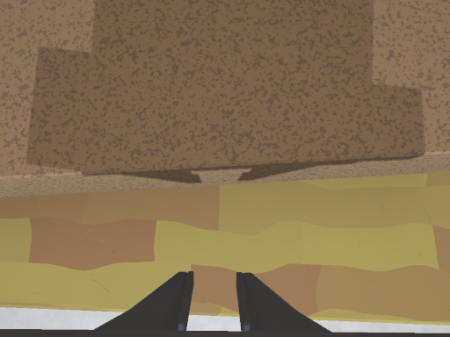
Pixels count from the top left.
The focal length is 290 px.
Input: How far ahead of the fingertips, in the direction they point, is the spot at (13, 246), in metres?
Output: 0.041
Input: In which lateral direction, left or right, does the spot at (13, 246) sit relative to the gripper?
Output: left
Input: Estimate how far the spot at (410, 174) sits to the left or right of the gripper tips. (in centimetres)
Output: 10.0 right
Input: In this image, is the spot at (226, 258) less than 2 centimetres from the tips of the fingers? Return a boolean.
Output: False
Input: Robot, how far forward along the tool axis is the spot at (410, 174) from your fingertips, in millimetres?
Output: 41
